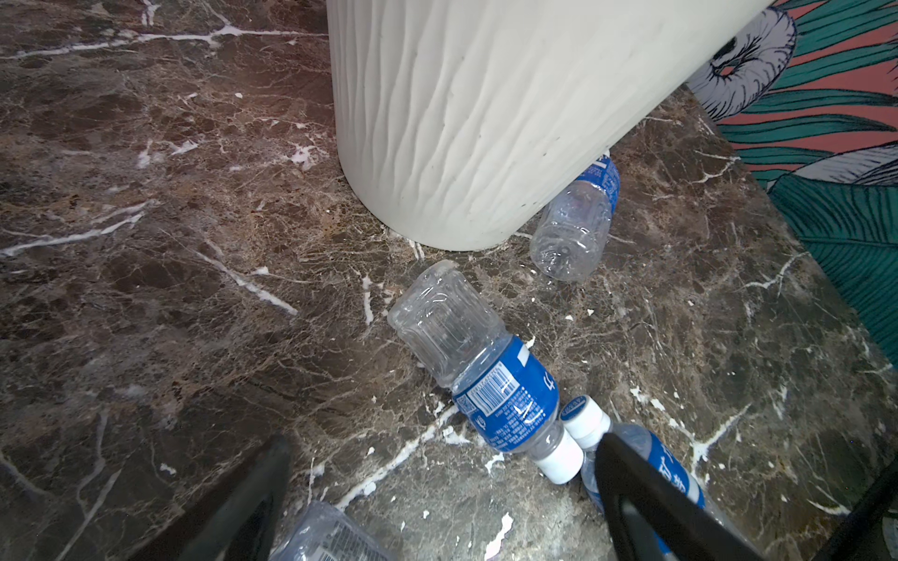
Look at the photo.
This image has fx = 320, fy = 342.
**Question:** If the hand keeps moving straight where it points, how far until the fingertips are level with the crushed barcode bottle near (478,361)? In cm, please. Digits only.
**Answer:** 9.8

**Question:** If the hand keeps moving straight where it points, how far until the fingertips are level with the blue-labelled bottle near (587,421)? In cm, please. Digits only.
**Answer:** 9.5

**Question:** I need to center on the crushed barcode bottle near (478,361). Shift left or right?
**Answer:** right

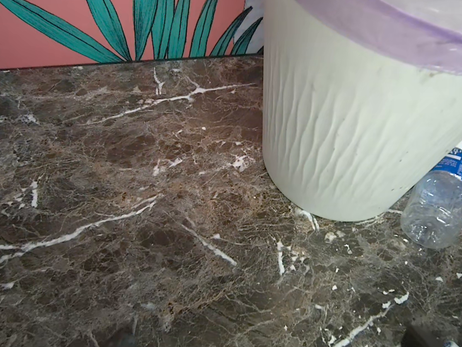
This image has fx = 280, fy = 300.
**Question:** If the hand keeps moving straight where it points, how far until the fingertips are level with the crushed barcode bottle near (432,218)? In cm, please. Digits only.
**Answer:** 20.7

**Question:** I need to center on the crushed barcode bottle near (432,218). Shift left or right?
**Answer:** right

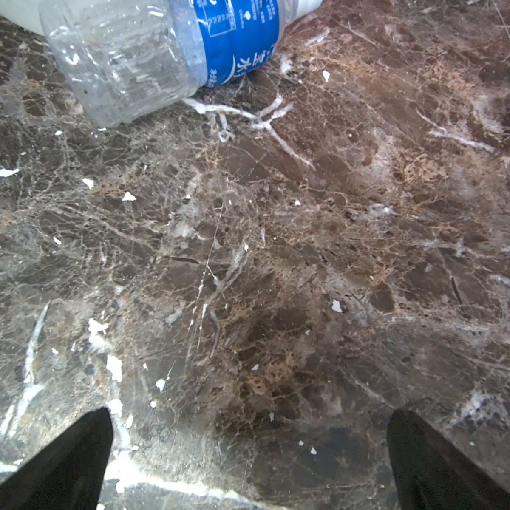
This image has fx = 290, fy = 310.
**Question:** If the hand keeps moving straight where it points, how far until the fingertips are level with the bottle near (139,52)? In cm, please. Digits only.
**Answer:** 11.7

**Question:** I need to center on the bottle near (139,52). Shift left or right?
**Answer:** left

